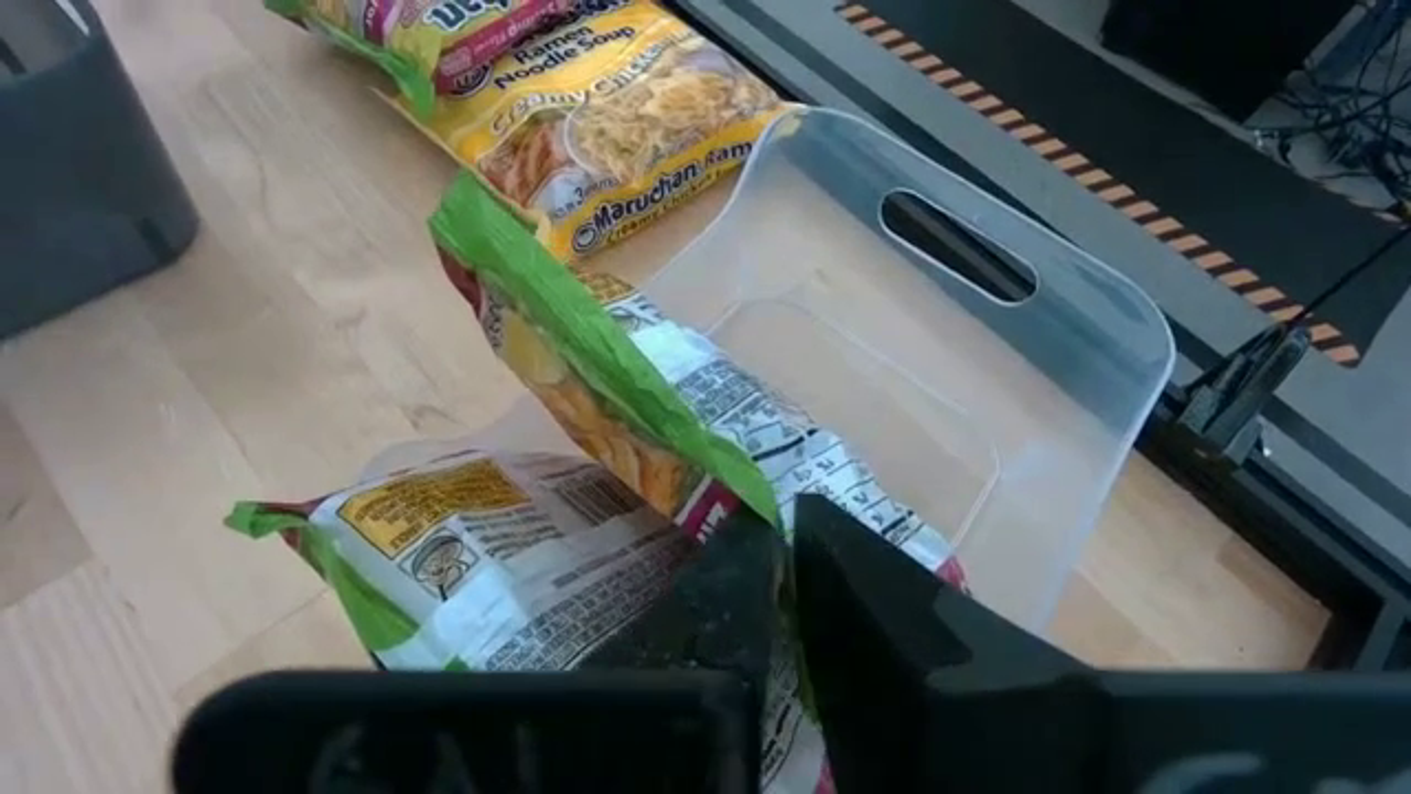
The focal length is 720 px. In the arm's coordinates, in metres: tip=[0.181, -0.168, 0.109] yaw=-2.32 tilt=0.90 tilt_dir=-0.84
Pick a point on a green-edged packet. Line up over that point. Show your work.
Green-edged packet: at (596, 362)
Spot straight below the gripper: (691, 674)
Gap right in the picture ≈ -0.029 m
Gap up in the picture ≈ 0.026 m
Picture right, in the arm's axes = (cos(yaw), sin(yaw)) = (cos(-2.32), sin(-2.32)) = (-0.681, -0.732)
Picture up, in the arm's axes = (-sin(yaw), cos(yaw)) = (0.732, -0.681)
Move = gap right × picture right + gap up × picture up = -0.029 × (-0.681, -0.732) + 0.026 × (0.732, -0.681) = (0.039, 0.004) m
Goal = tip + move = (0.181, -0.168) + (0.039, 0.004) = (0.220, -0.164) m
Distance to move = √(0.039² + 0.004²) = 0.039 m
Lined up before moving (within 0.02 m)? 0.039 ≥ 0.02, so no
